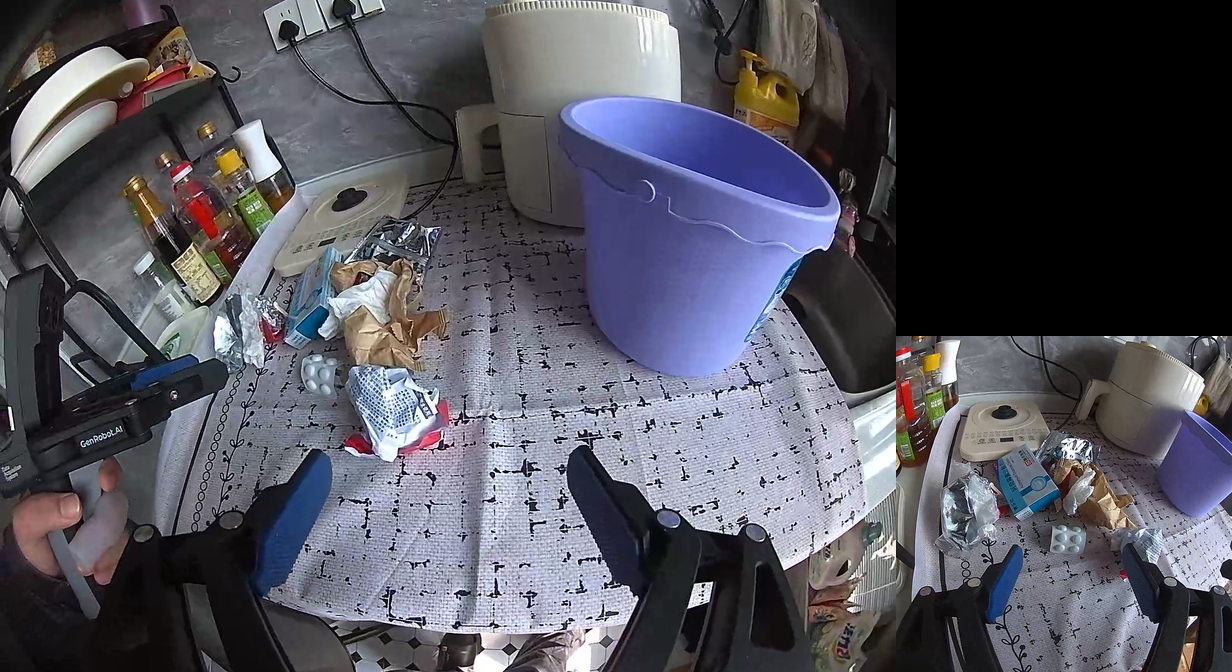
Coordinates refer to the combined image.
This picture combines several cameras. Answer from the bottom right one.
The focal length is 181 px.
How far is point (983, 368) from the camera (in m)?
0.311
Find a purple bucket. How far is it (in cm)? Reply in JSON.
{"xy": [1203, 468], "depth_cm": 23.8}
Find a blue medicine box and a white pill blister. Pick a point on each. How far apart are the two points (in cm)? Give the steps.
Blue medicine box: at (1027, 482), depth ≈ 23.1 cm
White pill blister: at (1067, 539), depth ≈ 21.1 cm
Difference in the image plane ≈ 8.7 cm
Depth difference = 23.1 - 21.1 = 2.0 cm
Distance = √(difference in the image plane² + depth difference²) = √(8.7² + 2.0²) = 8.9 cm
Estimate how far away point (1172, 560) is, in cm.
24.6
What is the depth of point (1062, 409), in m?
0.466
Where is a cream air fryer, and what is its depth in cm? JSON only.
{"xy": [1151, 400], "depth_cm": 30.0}
